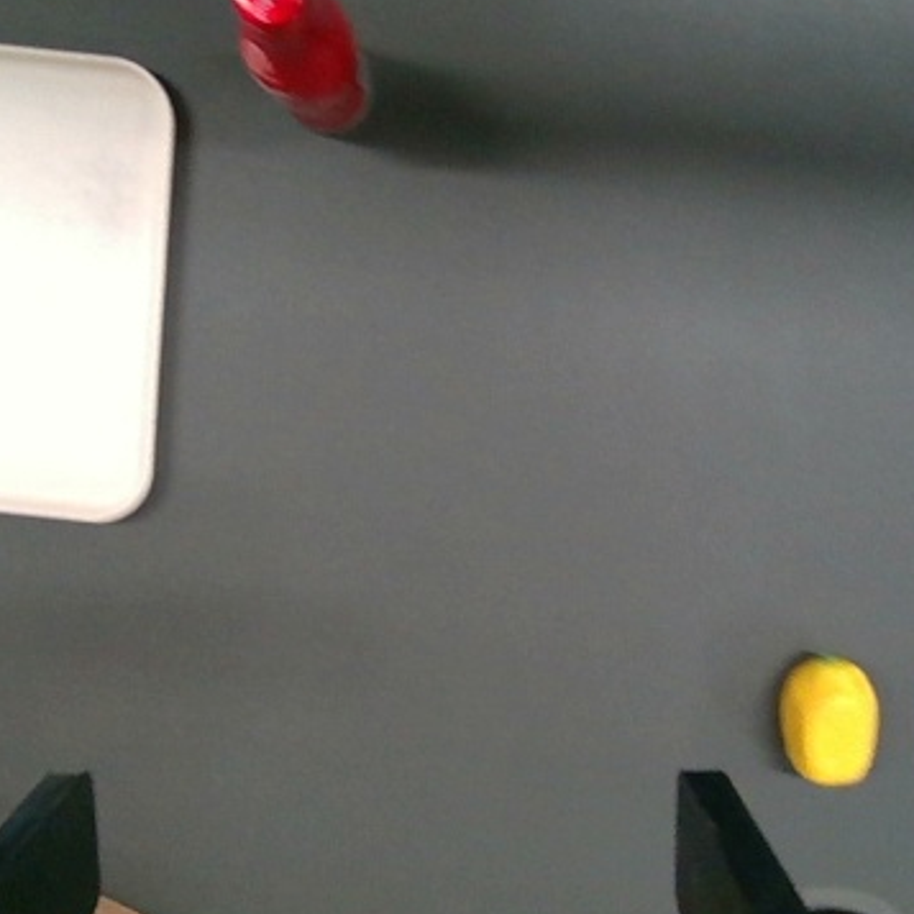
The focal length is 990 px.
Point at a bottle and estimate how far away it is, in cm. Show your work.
Location: (298, 42)
Edges: (260, 83), (338, 6)
Size in pixels = √((338 - 260)² + (83 - 6)²) = 110 px
Real size ≈ 5.0 cm
Depth = focal length × real size / size in pixels = 990 × 5.0 / 110 = 45.0 cm
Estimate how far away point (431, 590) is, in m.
0.605
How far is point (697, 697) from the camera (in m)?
0.618
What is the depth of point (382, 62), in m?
0.556
